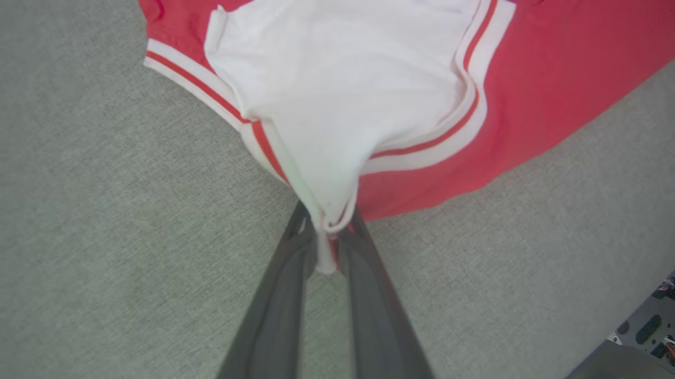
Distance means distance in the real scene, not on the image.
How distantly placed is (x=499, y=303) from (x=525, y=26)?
6.40 inches

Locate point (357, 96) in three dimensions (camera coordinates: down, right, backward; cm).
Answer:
(-4.3, 1.0, -13.0)

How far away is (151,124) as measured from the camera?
135mm

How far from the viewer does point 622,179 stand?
0.516ft

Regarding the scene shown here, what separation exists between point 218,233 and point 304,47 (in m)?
0.107

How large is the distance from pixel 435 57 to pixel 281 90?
8.5 cm

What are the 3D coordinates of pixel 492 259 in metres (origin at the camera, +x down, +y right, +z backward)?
(0.045, 0.089, -0.147)

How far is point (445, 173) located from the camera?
0.140 metres

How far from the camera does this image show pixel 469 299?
0.477 feet

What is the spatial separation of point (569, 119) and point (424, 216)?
105 mm

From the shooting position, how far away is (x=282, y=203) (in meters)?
0.136

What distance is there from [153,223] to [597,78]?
0.877ft

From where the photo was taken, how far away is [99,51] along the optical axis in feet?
0.454

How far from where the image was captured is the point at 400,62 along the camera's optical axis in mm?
135

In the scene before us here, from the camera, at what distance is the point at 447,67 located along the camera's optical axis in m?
0.139

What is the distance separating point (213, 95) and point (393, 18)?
0.104m

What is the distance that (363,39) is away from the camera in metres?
0.135

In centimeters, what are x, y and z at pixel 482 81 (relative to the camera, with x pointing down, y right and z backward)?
(-5.5, 7.9, -14.1)
